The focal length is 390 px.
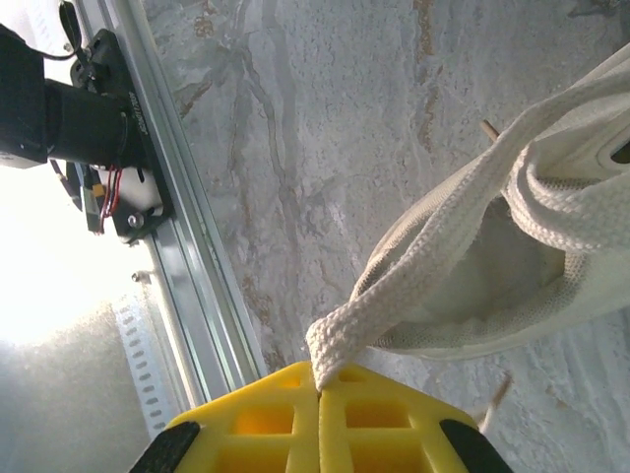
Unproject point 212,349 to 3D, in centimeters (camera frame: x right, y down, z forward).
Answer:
(-8.3, 8.9, 30.4)

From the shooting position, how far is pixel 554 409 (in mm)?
188

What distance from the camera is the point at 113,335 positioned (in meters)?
0.37

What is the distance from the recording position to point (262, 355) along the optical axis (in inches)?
10.99

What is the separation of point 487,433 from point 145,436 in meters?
0.30

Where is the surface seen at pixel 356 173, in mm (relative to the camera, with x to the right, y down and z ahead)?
(25, -39, 240)

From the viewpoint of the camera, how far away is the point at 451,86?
21.1cm

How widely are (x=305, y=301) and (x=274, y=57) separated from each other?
0.565 ft

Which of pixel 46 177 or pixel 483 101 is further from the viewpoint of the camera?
pixel 46 177

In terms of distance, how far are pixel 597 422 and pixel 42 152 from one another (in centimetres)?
37.4

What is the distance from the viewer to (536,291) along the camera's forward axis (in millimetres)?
132

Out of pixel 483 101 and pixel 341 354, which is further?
pixel 483 101

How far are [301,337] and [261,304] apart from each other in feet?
0.13

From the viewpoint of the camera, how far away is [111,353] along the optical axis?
371 mm

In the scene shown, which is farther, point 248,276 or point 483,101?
point 248,276

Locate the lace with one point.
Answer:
[423, 254]

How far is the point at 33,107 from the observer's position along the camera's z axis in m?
0.26

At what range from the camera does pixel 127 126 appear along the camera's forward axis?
33.3 cm
